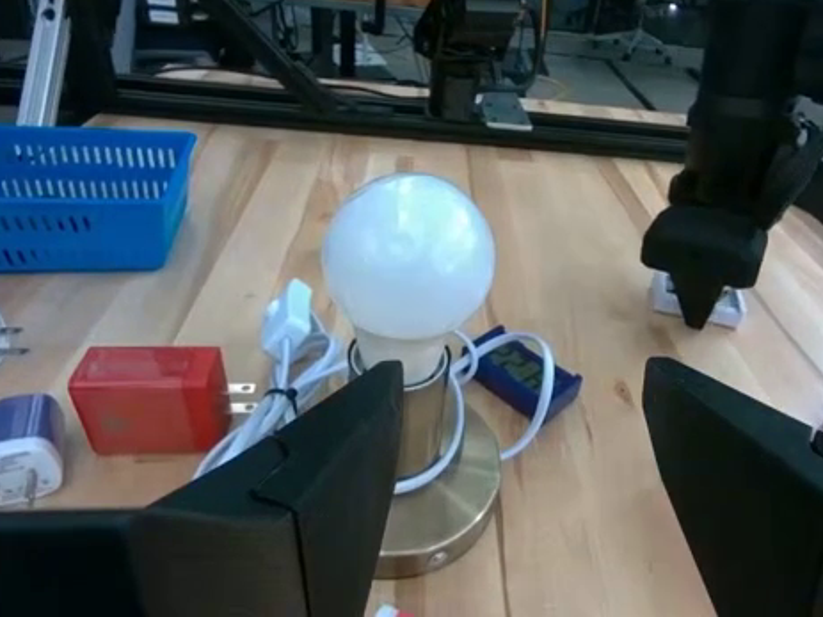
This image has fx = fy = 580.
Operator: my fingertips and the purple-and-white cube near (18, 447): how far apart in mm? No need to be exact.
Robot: 233mm
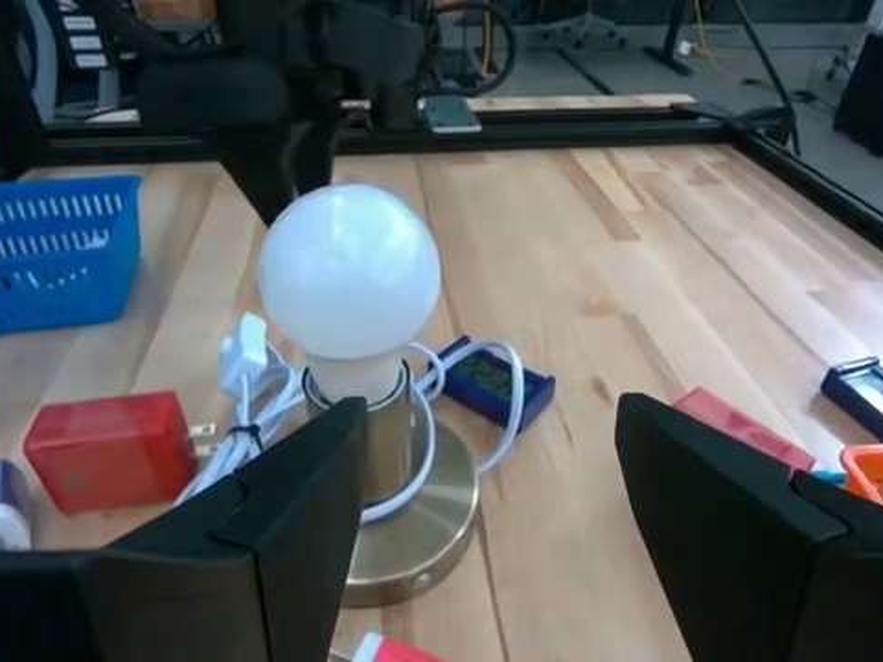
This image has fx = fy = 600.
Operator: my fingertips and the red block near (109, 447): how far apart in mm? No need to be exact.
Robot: 208mm
